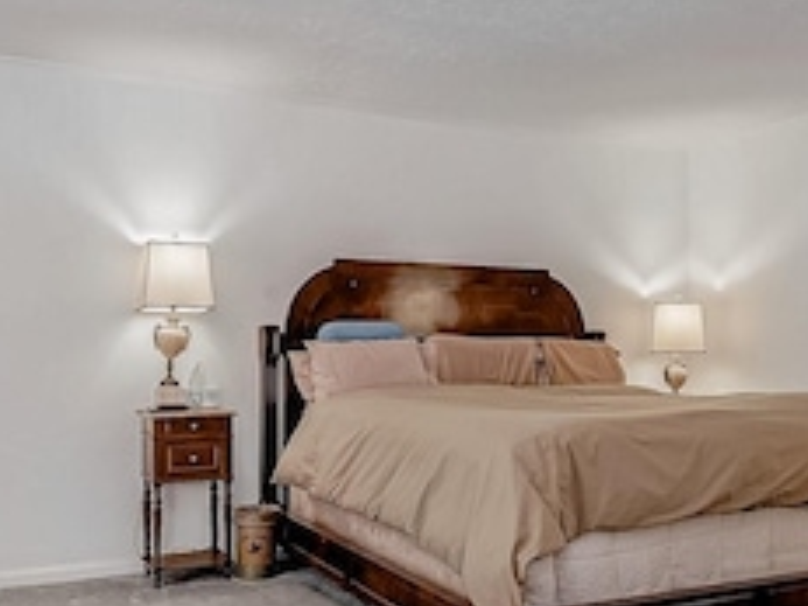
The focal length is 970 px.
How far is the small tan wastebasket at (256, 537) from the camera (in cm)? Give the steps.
Edge pixels: (257, 503), (257, 579)
Real span ≈ 37.6 cm
Span in the image = 579 − 503 = 76 px
Distance = focal length × real span / span in the image = 970 × 37.6 / 76 = 479.9 cm
